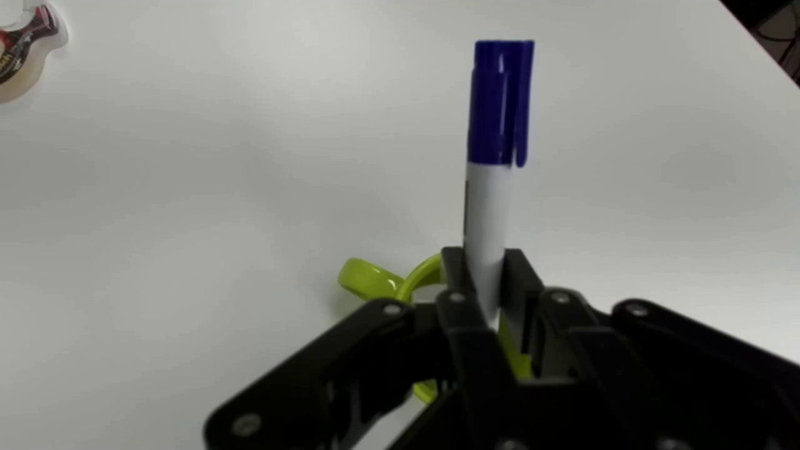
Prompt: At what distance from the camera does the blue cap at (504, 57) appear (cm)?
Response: 13.6

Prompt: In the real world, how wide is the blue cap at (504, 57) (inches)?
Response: 0.7

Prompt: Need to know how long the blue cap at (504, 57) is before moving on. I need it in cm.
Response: 3.6

